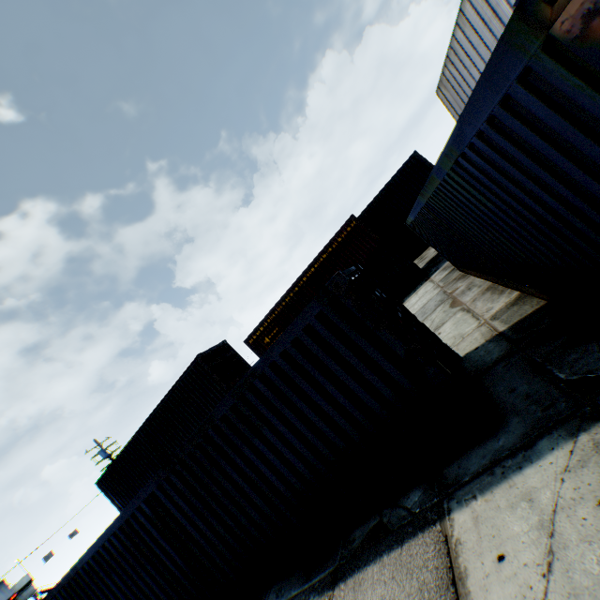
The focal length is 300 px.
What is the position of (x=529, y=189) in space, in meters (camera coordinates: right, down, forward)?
(2.05, -0.99, 2.69)

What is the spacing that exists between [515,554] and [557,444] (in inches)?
46.7

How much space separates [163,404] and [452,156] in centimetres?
1716

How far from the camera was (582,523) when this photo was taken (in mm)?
2463

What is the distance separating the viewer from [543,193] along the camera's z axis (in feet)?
8.27

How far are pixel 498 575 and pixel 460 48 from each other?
3533 cm

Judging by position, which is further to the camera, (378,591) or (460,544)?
(378,591)

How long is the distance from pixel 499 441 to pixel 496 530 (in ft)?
3.74

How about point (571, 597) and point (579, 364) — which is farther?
point (579, 364)

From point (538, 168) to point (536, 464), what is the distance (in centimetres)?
297

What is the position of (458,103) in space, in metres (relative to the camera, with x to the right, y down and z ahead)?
(16.98, -20.99, 32.06)

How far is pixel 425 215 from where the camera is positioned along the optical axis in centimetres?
759

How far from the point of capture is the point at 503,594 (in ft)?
8.29

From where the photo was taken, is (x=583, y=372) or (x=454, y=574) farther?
(x=583, y=372)

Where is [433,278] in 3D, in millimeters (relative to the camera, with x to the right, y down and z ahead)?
(7017, -1108, 15758)

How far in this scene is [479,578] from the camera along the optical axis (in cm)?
277

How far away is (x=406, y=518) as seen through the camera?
411 centimetres

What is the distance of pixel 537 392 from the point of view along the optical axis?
12.9 feet

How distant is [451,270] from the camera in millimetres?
13828

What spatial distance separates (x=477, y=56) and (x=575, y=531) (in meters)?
33.4

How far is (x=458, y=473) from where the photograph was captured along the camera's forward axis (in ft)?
13.0

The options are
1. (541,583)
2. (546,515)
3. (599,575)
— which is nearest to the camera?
(599,575)

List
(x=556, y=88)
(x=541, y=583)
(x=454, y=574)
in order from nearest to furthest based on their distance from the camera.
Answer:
(x=556, y=88)
(x=541, y=583)
(x=454, y=574)
